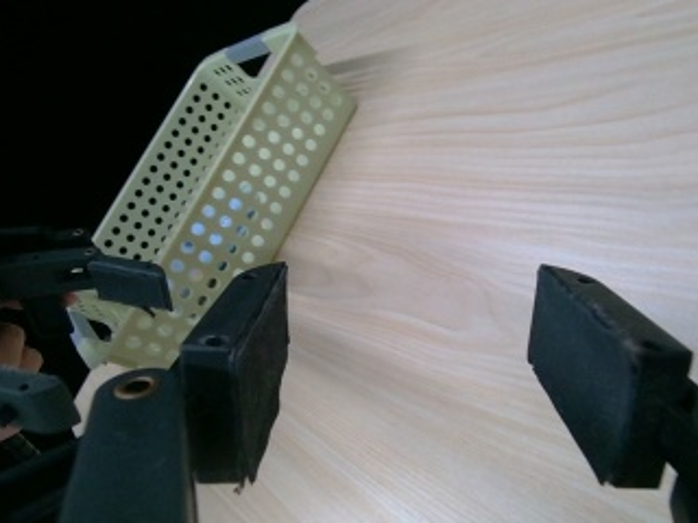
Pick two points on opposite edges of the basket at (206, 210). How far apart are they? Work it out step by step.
Actual size ≈ 27.1 cm
Edge pixels: (113, 361), (308, 43)
Size in the image = √((308 - 113)² + (361 - 43)²) = 373 px
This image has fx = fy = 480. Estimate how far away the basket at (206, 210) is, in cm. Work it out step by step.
Distance = focal length · actual size / size in the image = 480 · 27.1 / 373 = 34.9 cm
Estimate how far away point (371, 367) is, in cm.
26.5
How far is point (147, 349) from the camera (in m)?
0.331
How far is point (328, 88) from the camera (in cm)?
38.6
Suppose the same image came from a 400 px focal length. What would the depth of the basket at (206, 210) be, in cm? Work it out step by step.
Distance = focal length · actual size / size in the image = 400 · 27.1 / 373 = 29.1 cm
